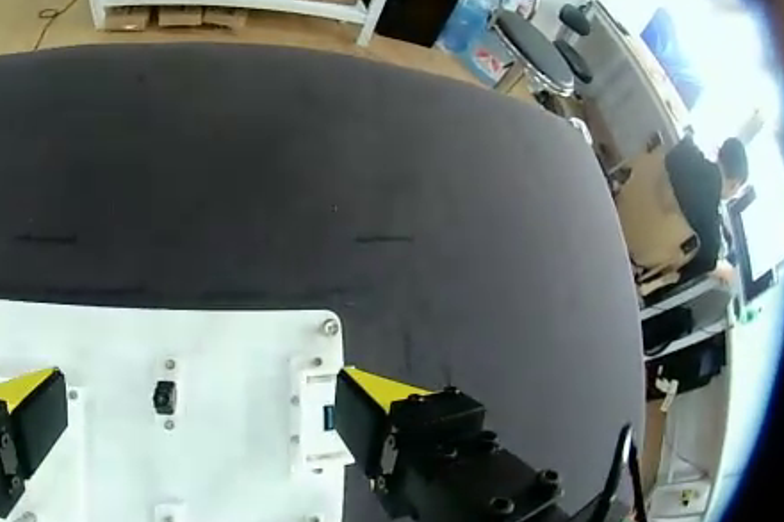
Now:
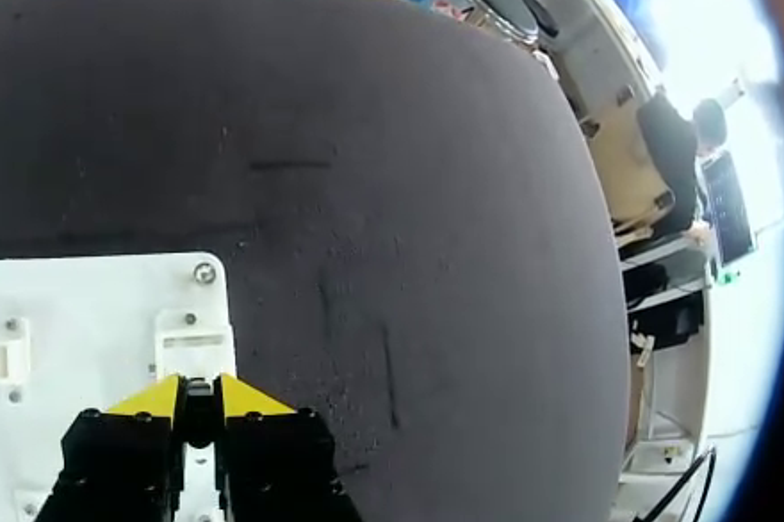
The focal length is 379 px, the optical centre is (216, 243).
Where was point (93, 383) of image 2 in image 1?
[238, 413]
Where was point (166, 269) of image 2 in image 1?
[299, 323]
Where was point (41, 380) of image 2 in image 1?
[193, 410]
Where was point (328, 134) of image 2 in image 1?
[412, 212]
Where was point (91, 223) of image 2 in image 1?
[233, 282]
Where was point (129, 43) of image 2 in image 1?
[250, 121]
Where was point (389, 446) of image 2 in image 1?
hidden
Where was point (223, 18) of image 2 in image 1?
[325, 102]
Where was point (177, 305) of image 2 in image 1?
[307, 351]
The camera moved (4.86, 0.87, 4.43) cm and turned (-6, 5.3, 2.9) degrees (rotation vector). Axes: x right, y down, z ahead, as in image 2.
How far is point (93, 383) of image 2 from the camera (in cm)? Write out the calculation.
In image 1: (238, 413)
Lens distortion: too large to triangulate
Depth ≈ 14.4 cm
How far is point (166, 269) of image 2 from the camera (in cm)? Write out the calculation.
In image 1: (299, 323)
Lens distortion: small
With the camera's turn undone = (299, 323) rotated by (6, -5.3, -2.9) degrees = (265, 278)
Parallax in x = 265 − 166 = 99 px
Pixels from centre = 265 − 216 = 49 px
Depth = (focal length × move right − pixels from centre × move ahead) / parallax = (379 × 4.86 − 49 × 4.43) / 99 = (1841.94 − 217.07) / 99 = 1624.87 / 99 = 16.4 cm
